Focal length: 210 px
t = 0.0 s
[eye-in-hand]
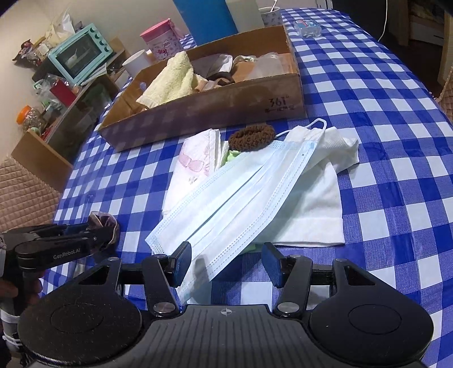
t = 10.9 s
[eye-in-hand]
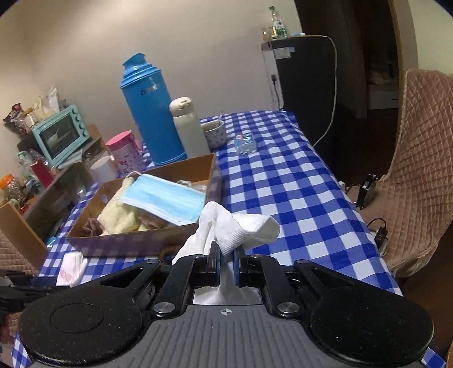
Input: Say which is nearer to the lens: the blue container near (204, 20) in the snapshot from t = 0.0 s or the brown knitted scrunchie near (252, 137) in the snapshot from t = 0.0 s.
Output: The brown knitted scrunchie.
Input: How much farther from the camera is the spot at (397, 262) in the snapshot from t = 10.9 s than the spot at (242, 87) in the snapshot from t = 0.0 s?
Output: 263 millimetres.
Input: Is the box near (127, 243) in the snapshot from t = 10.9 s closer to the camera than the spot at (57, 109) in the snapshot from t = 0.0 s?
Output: Yes.
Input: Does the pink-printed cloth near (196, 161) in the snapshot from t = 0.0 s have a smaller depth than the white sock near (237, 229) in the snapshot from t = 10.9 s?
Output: No.
